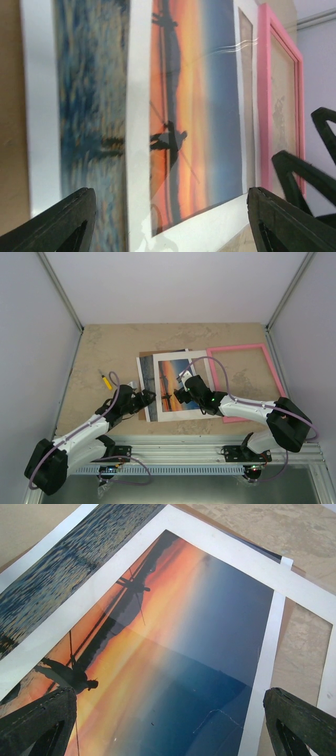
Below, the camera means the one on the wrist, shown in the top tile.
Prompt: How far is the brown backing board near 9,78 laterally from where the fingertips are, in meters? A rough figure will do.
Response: 0.09 m to the left.

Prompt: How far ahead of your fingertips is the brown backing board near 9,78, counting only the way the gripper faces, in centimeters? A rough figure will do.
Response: 4 cm.

